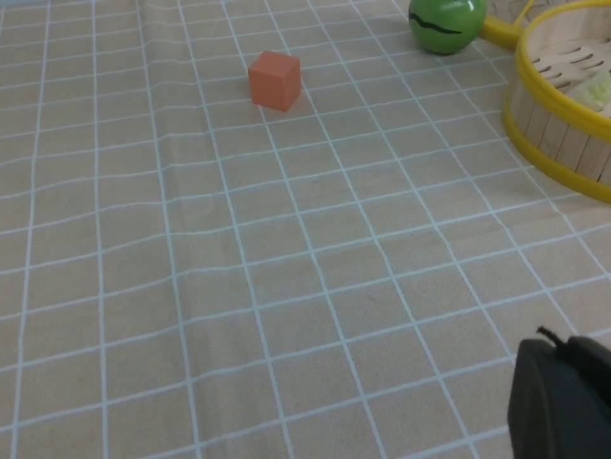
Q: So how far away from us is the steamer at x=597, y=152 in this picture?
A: 422 mm.
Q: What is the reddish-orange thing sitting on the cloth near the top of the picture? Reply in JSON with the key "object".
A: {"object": "block"}
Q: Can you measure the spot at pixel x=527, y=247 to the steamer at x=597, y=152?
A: 90 mm.
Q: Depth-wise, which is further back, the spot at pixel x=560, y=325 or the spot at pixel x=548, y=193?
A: The spot at pixel x=548, y=193.
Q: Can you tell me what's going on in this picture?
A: A beige cloth with a pale grid pattern is spread out with a small reddish block, a shiny green rounded object and a yellow-rimmed round basket on it, while part of a black gripper shows at the lower right.
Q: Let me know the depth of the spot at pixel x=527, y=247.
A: 413 mm.
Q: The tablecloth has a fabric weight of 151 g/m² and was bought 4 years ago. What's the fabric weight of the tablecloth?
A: 151 g/m²
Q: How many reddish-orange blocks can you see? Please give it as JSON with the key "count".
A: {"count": 1}
